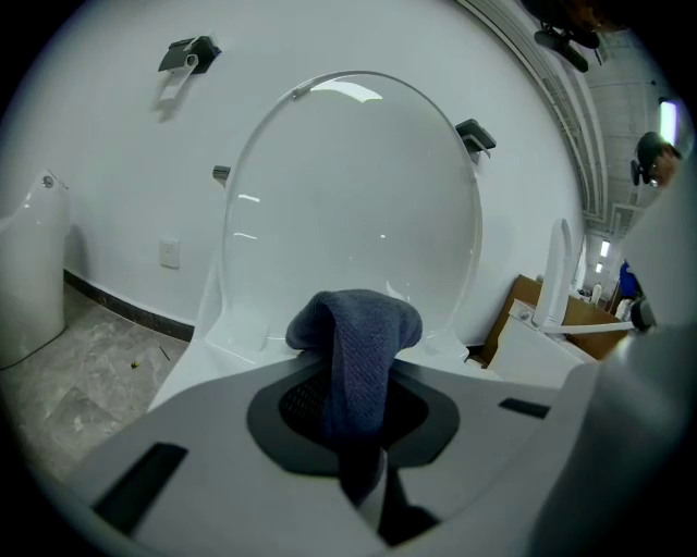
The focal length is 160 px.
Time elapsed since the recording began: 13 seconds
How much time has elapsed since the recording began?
Thirteen (13) seconds have elapsed since the recording began.
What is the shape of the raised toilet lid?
A rounded oval.
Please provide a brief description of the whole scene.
A wide-angle camera looks towards a white toilet with its lid raised against a plain wall, with a dark bluish-grey cloth held in front of it. Paper holders are mounted on the wall, and another white fixture stands on the left. On the right, the view opens onto a wider indoor area with ceiling lights.
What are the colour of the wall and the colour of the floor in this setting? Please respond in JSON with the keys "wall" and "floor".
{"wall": "white", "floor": "grey"}
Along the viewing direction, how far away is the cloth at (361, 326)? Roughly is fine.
Roughly 0.08 meters.
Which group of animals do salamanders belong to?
Amphibians.
